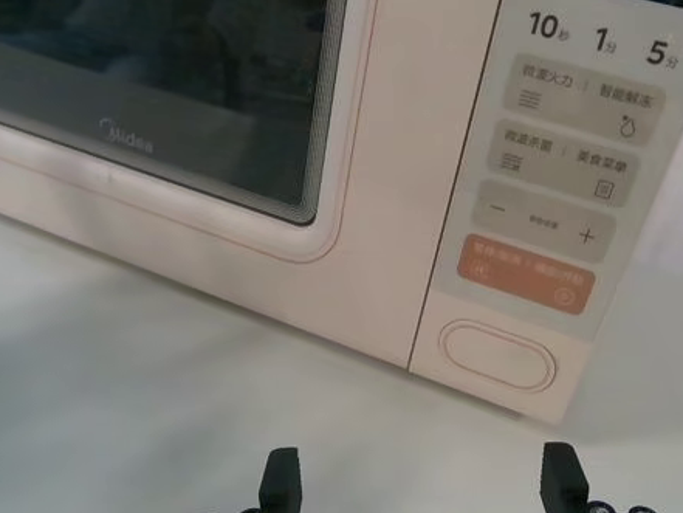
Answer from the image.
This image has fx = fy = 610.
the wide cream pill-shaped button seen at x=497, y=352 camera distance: 11.6 inches
